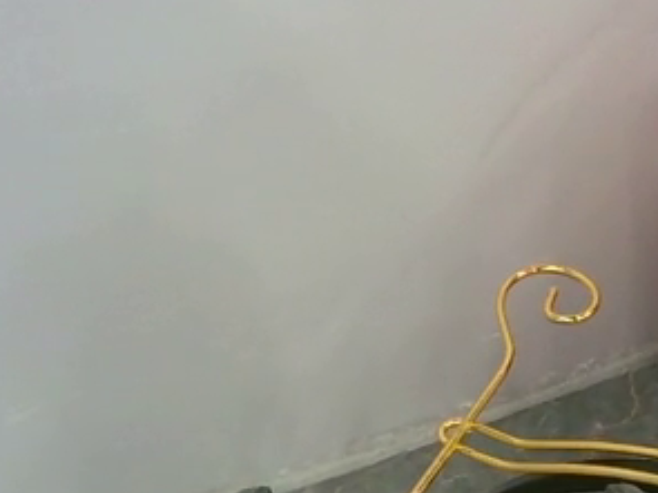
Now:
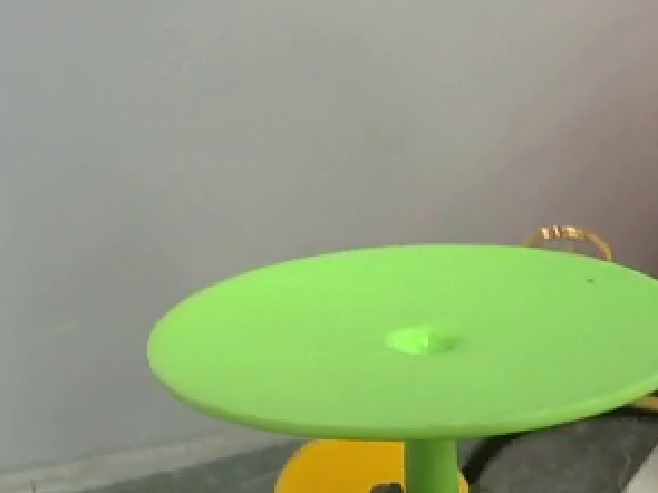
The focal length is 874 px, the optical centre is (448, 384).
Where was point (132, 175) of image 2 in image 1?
[82, 249]
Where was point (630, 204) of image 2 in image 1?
[623, 210]
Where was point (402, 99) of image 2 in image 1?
[362, 135]
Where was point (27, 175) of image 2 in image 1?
out of view
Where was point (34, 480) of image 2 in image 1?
out of view
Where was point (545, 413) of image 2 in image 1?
moved
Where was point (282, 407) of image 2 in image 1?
moved
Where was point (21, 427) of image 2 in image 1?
out of view
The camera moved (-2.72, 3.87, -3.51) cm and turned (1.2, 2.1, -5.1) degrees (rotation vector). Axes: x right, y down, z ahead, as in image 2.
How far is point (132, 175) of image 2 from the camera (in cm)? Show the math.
Same point in image 1: (82, 249)
Lens distortion: small
With the camera's turn undone = (82, 249) rotated by (-1.2, -2.1, 5.1) degrees = (58, 232)
Shift in x = 58 - 132 = -74 px
Pixels from centre = 58 - 448 = -390 px
Depth = (focal length * move right - pixels from centre * move ahead) / shift = (874 * (-2.72) - (-390) * (-3.51)) / (-74) = (-2377.28 - 1368.9) / (-74) = -3746.18 / (-74) = 50.6 cm
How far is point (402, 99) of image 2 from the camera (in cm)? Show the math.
Same point in image 1: (362, 135)
Lens distortion: small
With the camera's turn undone = (362, 135) rotated by (-1.2, -2.1, 5.1) degrees = (352, 146)
Shift in x = 352 - 402 = -50 px
Pixels from centre = 352 - 448 = -96 px
Depth = (focal length * move right - pixels from centre * move ahead) / shift = (874 * (-2.72) - (-96) * (-3.51)) / (-50) = (-2377.28 - 336.96) / (-50) = -2714.24 / (-50) = 54.3 cm
